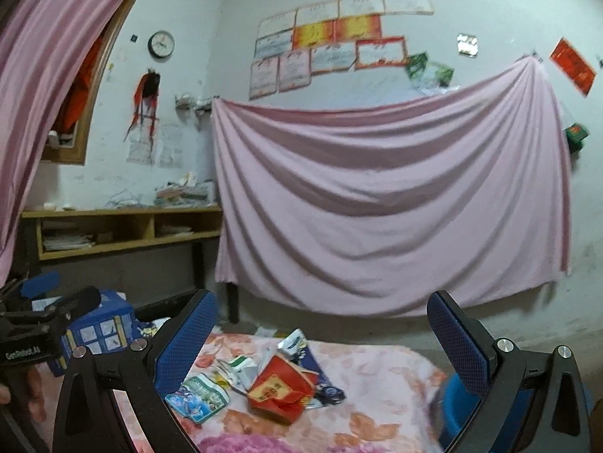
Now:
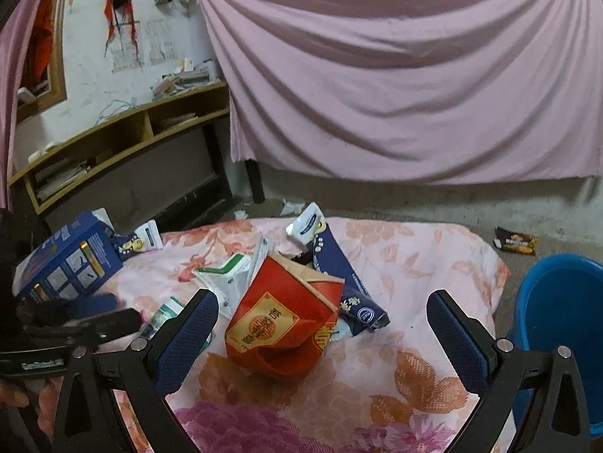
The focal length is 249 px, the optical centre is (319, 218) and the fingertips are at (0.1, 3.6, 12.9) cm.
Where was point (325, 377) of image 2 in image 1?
[306, 424]
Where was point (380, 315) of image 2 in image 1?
[339, 391]
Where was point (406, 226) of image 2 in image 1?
[360, 347]
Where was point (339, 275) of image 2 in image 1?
[315, 371]
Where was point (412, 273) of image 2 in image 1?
[362, 374]
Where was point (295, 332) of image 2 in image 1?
[290, 396]
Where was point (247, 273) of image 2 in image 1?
[253, 367]
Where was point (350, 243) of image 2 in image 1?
[321, 356]
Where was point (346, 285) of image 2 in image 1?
[319, 377]
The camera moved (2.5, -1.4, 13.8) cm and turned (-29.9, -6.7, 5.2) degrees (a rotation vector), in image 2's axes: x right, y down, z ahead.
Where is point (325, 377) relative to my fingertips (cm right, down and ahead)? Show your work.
Same point in image 1: (306, 424)
Lens distortion: too large to triangulate
Depth by eye ≈ 13.9 cm
Right of the camera ≈ 0.4 cm
Down from the camera ≈ 10.4 cm
Offset = (right, down, depth) − fingertips = (0.4, 10.4, 13.9) − (0.1, 3.6, 12.9) = (0.3, 6.8, 1.0) cm
Between the fingers? no
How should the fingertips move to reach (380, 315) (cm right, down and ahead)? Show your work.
Same point in image 1: (339, 391)
Lens distortion: too large to triangulate
Depth by eye ≈ 15.7 cm
Right of the camera ≈ 4.1 cm
Down from the camera ≈ 6.6 cm
Offset = (right, down, depth) − fingertips = (4.1, 6.6, 15.7) − (0.1, 3.6, 12.9) = (4.0, 3.0, 2.8) cm
Between the fingers? no
